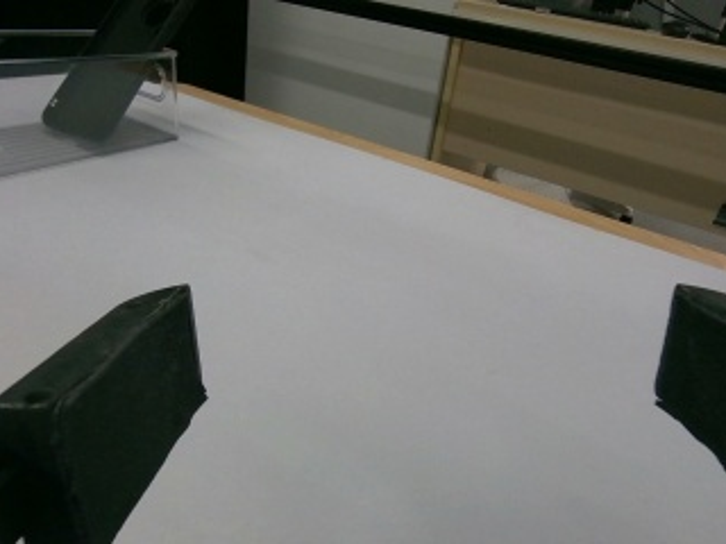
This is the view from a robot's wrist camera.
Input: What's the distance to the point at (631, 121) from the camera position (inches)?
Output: 48.4 in.
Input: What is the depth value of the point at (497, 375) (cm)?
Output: 22.8 cm.
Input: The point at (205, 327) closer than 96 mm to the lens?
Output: No.
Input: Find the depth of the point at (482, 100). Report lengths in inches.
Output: 55.9 in.
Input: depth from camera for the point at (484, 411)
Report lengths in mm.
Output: 207 mm.
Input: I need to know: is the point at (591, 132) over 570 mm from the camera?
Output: Yes.
